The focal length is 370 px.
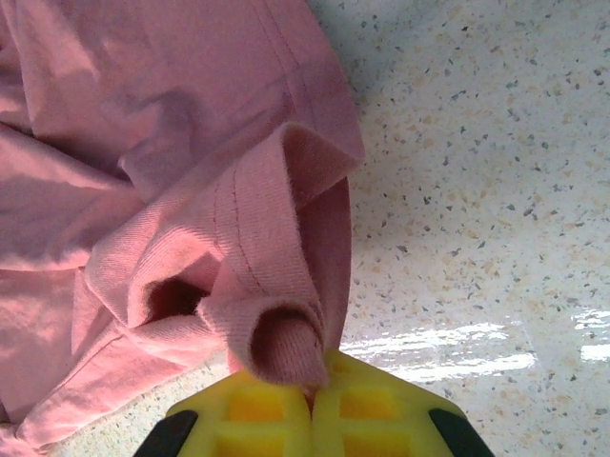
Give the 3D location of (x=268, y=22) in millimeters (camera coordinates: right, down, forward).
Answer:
(-17, -92, 162)

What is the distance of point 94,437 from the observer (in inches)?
11.68

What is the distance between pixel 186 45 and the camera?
18.2 centimetres

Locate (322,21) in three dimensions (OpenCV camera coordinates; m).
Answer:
(0.007, -0.090, 0.158)

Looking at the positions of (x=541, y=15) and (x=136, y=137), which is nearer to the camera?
(x=541, y=15)

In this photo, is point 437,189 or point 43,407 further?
point 43,407

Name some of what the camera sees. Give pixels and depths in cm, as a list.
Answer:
- rolled hem [277, 325]: 7.9 cm

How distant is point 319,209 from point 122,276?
0.305 feet

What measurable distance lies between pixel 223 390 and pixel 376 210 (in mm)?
110

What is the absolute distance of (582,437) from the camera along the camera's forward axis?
0.460ft

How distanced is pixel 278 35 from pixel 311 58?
0.064 ft

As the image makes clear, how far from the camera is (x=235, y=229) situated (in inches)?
3.65

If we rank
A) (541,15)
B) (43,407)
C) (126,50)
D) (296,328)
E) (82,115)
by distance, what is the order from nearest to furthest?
(296,328) → (541,15) → (126,50) → (82,115) → (43,407)

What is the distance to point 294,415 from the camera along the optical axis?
6.2 centimetres

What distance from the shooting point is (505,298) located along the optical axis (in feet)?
0.473

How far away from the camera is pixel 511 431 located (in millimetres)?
152

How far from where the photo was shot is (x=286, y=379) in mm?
73
